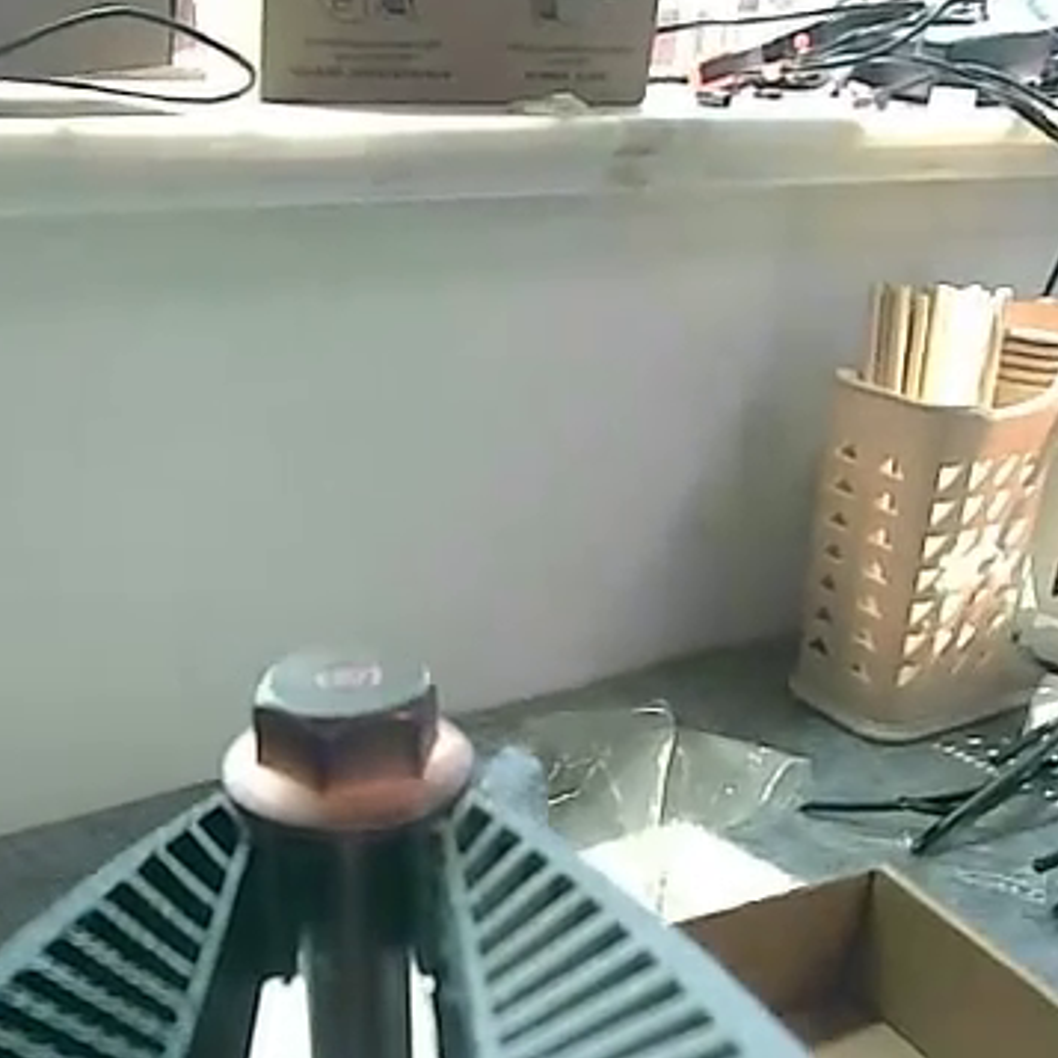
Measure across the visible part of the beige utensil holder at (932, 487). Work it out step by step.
True span: about 15.6 cm
Edge pixels: (907, 739), (942, 406)
Apparent span = sqrt((942 - 907)^2 + (739 - 406)^2) = 335 px
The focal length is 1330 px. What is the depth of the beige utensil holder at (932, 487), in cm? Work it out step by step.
Distance = focal length * true span / apparent span = 1330 * 15.6 / 335 = 61.9 cm
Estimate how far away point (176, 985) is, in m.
0.103
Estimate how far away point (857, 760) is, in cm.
59.9
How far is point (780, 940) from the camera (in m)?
0.427
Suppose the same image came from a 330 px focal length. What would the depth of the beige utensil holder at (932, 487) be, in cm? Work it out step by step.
Distance = focal length * true span / apparent span = 330 * 15.6 / 335 = 15.4 cm
